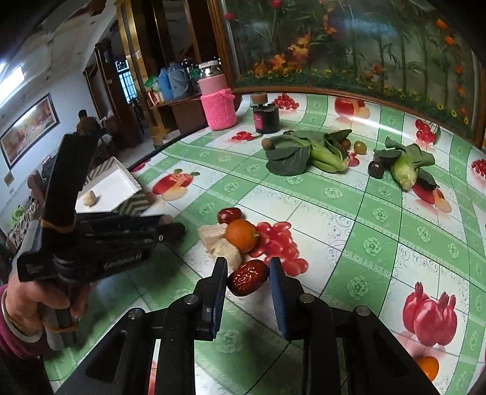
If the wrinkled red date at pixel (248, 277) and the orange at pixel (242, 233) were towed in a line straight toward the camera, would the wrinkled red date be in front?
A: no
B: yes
B: yes
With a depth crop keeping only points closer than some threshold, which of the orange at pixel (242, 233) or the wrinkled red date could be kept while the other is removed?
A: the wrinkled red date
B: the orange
A: the wrinkled red date
